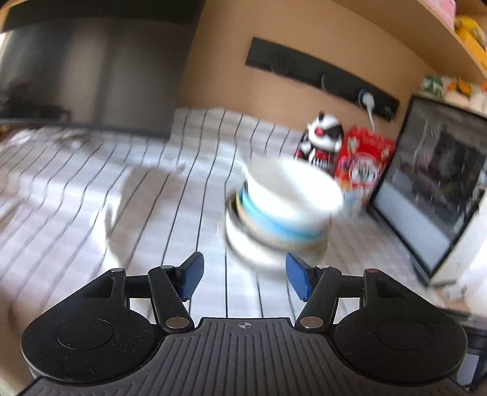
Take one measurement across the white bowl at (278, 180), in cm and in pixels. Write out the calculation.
True size ≈ 13.4 cm
Edges: (248, 167), (333, 215)
Size in the image = √((333 − 248)² + (215 − 167)²) = 98 px
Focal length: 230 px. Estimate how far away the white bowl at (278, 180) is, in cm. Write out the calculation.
Distance from the camera = focal length × true size / size in the image = 230 × 13.4 / 98 = 31.4 cm
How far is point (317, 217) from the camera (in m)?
0.285
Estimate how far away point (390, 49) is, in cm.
47.7
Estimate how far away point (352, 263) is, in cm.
42.2
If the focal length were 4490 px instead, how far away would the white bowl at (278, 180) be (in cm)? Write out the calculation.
Distance from the camera = focal length × true size / size in the image = 4490 × 13.4 / 98 = 613.9 cm
